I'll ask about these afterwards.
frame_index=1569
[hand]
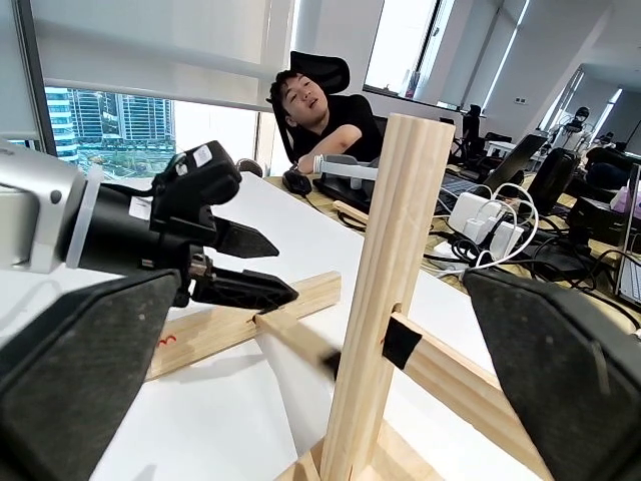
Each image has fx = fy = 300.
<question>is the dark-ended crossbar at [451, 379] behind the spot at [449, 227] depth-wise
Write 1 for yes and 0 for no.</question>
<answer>0</answer>
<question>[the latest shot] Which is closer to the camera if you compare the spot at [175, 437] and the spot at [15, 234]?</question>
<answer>The spot at [15, 234].</answer>
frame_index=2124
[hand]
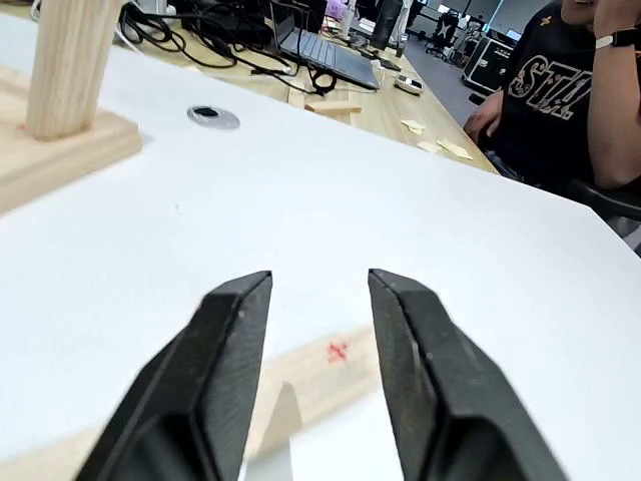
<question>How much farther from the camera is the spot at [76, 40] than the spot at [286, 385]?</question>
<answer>Approx. 25mm.</answer>
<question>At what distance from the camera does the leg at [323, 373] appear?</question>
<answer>Approx. 170mm.</answer>
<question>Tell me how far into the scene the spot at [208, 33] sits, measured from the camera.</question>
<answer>Approx. 558mm.</answer>
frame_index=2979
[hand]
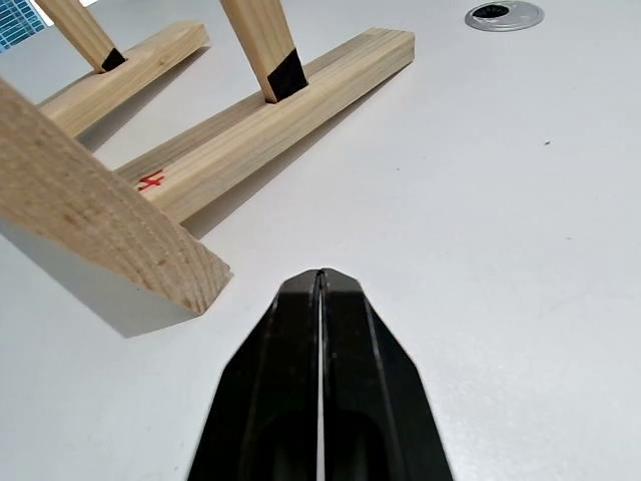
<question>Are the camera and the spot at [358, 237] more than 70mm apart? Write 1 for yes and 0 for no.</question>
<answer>1</answer>
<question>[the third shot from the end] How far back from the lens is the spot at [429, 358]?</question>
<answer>Approx. 150mm.</answer>
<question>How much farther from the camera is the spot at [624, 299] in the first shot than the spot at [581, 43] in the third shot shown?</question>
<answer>367mm.</answer>
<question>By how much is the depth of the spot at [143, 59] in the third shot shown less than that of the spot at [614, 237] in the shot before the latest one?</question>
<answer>277mm.</answer>
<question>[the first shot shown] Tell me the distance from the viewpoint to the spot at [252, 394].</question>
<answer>Approx. 254mm.</answer>
